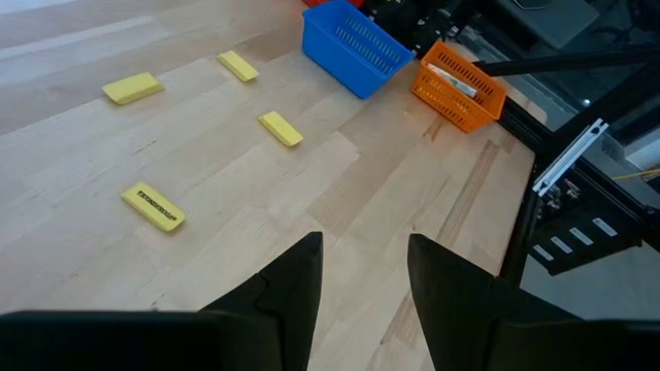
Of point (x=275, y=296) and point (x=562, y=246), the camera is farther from point (x=562, y=246).
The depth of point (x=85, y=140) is 0.316 m.
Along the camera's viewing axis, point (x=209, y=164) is 0.355 m out.
